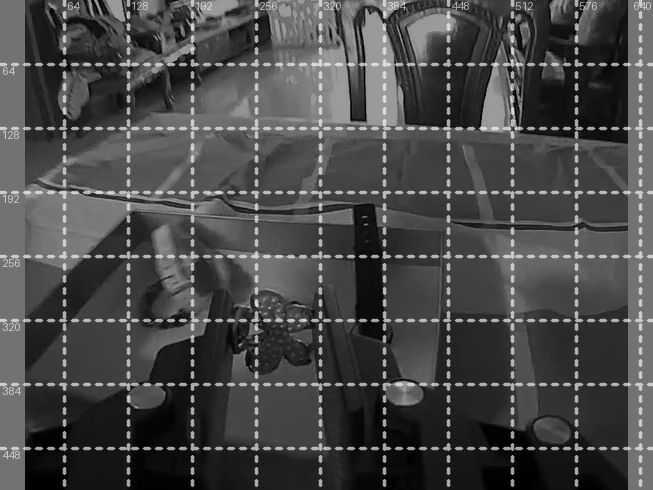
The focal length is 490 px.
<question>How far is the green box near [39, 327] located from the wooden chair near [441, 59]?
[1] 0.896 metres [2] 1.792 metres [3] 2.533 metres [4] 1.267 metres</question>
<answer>1</answer>
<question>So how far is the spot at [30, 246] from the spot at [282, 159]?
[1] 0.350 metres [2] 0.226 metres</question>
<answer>1</answer>
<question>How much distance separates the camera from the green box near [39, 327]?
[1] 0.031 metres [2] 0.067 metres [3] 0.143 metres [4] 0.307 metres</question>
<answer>4</answer>
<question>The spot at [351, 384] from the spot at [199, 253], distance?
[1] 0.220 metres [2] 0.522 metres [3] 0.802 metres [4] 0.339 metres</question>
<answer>4</answer>
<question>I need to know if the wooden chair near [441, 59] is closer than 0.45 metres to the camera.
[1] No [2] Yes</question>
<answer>1</answer>
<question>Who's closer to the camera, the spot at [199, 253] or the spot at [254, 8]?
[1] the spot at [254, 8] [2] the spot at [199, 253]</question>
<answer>2</answer>
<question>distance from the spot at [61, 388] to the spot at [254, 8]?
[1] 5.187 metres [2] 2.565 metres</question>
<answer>1</answer>
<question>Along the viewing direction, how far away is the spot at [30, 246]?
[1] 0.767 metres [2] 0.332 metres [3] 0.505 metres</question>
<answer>3</answer>
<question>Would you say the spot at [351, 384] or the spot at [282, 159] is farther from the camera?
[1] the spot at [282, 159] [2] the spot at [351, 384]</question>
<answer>1</answer>
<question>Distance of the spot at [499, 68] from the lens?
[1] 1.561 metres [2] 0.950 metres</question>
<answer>2</answer>
